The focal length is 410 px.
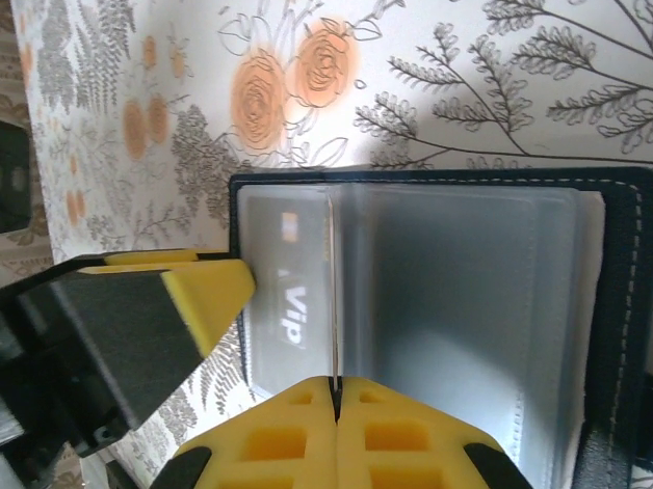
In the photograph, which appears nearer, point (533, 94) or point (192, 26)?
point (533, 94)

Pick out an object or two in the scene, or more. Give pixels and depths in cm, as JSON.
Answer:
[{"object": "pale Vip card", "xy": [279, 298], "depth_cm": 16.6}]

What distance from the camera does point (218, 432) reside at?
68 millimetres

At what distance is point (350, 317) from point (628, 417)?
0.260ft

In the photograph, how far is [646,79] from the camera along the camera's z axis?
3.18 inches

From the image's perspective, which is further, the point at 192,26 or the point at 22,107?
the point at 22,107

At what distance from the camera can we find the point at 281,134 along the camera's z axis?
16.7cm

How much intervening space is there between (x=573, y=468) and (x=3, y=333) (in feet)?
0.561

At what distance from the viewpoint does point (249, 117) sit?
0.594ft

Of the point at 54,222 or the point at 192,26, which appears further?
the point at 54,222

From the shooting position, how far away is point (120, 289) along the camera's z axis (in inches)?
5.44

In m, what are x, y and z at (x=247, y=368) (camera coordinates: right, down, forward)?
(-0.037, 0.059, 0.193)

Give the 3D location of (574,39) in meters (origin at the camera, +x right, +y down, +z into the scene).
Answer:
(0.055, -0.046, 0.089)

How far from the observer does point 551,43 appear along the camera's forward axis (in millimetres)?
92

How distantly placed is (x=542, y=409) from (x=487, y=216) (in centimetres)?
4.9

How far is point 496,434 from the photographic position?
107mm

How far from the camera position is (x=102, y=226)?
0.367 metres

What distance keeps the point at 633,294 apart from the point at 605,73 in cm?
4.8
